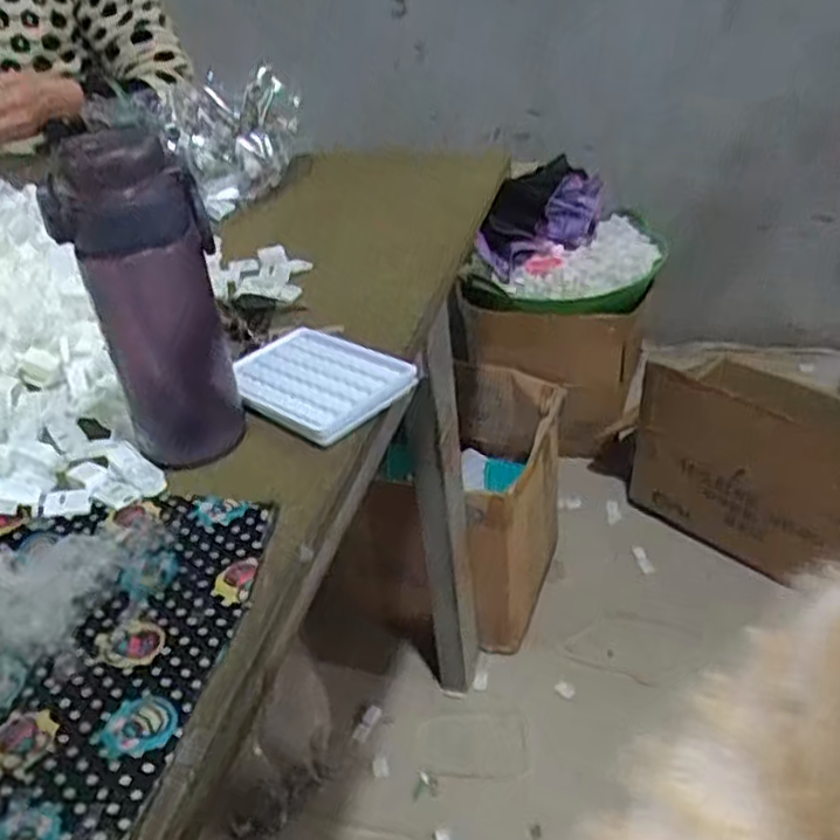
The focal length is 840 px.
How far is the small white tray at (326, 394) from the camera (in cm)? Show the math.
Edge pixels: (234, 363), (418, 380)
Actual size ≈ 13.6 cm
Size in the image = √((418 - 234)² + (380 - 363)²) = 185 px
Distance = focal length × actual size / size in the image = 840 × 13.6 / 185 = 61.8 cm
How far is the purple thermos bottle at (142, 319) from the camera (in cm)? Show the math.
Edge pixels: (86, 132), (223, 456)
Actual size ≈ 21.8 cm
Size in the image = √((223 - 86)² + (456 - 132)²) = 352 px
Distance = focal length × actual size / size in the image = 840 × 21.8 / 352 = 52.0 cm
